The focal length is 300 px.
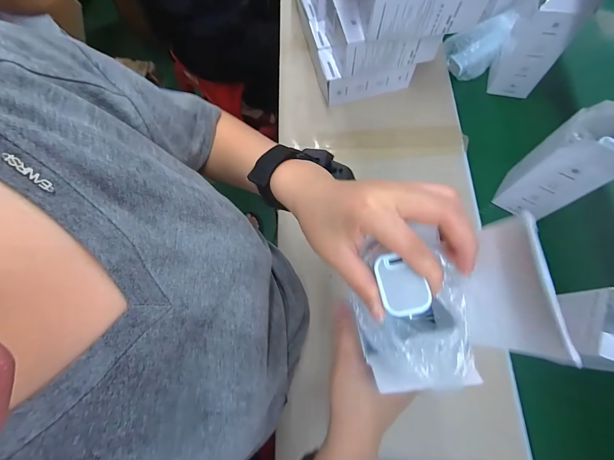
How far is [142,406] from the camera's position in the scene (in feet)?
0.526

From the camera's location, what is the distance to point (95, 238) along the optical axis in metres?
0.160

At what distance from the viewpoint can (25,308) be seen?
0.134 metres

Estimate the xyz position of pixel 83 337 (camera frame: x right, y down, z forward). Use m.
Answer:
(-0.108, 0.052, 0.147)

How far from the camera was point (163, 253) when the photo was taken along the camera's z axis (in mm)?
181

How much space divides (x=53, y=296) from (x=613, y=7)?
111.0 centimetres

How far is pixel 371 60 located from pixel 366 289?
0.462 meters

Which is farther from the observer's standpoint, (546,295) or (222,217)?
(222,217)

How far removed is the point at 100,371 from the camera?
0.487ft

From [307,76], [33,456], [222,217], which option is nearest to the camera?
[33,456]

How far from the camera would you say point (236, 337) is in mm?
204

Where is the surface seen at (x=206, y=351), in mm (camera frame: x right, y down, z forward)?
(-63, 76, 190)

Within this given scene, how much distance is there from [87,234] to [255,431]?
0.165 m

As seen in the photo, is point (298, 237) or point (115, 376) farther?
point (298, 237)

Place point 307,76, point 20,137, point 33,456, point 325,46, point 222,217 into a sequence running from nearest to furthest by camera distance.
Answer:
point 33,456
point 20,137
point 222,217
point 325,46
point 307,76

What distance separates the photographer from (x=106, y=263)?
0.527 feet

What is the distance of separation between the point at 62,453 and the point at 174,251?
0.340 feet

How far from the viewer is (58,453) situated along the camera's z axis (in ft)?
0.436

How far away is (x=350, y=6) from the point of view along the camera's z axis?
48.5 centimetres

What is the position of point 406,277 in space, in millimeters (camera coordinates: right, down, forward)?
(62, 30, 190)

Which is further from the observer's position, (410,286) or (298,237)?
(298,237)

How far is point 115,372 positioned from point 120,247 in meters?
0.064
